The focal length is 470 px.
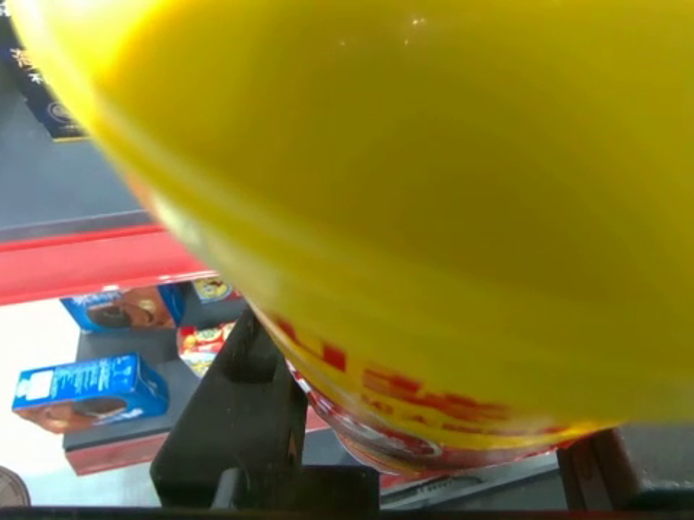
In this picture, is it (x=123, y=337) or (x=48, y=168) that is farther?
(x=123, y=337)

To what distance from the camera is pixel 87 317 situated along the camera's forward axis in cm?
63.0

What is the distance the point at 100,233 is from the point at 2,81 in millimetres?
161

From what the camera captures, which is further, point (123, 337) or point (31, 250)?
point (123, 337)

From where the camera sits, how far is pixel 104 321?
637 mm

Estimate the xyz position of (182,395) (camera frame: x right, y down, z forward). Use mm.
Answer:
(-217, 180, 645)

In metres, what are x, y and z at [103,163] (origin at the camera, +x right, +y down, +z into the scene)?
(-0.147, -0.058, 0.299)

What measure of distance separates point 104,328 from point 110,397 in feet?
0.45

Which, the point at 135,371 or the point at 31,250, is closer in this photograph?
the point at 31,250

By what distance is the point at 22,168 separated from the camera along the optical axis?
299 millimetres

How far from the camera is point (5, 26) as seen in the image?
24.8cm

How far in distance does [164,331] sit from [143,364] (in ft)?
0.30

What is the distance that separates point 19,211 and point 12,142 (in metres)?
0.06

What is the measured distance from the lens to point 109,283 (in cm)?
29.1

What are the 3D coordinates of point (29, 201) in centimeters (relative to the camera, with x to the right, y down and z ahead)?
(-18.1, -3.4, 28.5)

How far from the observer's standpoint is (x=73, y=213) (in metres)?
0.28

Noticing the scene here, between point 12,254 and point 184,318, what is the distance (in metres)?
0.36

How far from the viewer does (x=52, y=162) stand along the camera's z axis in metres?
0.30

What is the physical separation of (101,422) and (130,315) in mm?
134

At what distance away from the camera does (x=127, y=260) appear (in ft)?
0.94

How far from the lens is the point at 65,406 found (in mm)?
548
